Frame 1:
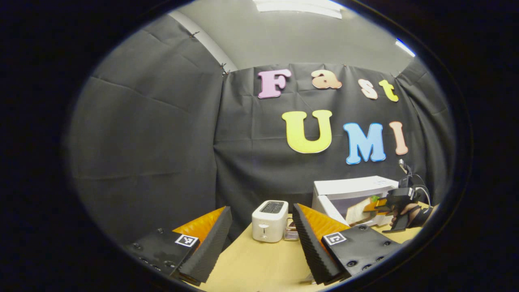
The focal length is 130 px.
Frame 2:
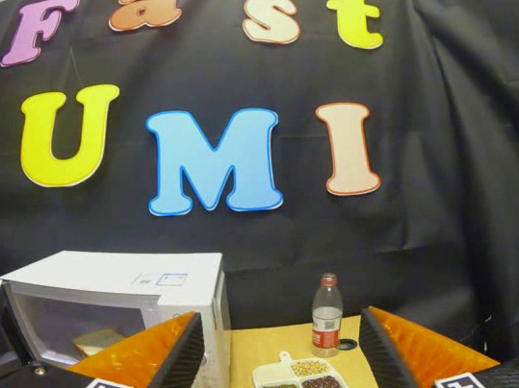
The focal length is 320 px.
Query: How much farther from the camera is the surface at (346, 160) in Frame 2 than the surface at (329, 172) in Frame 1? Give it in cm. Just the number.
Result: 11.5
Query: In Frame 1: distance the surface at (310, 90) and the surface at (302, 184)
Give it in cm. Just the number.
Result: 77.7
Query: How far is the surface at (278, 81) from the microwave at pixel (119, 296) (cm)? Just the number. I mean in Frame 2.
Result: 73.3
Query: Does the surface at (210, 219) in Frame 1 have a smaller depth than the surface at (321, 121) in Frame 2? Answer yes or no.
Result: yes
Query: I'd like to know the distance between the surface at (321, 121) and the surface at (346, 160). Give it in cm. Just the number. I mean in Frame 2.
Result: 14.4
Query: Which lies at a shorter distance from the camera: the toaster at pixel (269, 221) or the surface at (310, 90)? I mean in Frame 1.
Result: toaster at pixel (269, 221)
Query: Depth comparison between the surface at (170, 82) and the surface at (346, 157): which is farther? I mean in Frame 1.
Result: surface at (346, 157)
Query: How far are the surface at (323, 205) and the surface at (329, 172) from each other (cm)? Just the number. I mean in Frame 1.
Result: 46.1
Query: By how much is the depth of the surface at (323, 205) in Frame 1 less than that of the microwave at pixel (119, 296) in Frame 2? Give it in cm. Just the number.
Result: 8.1
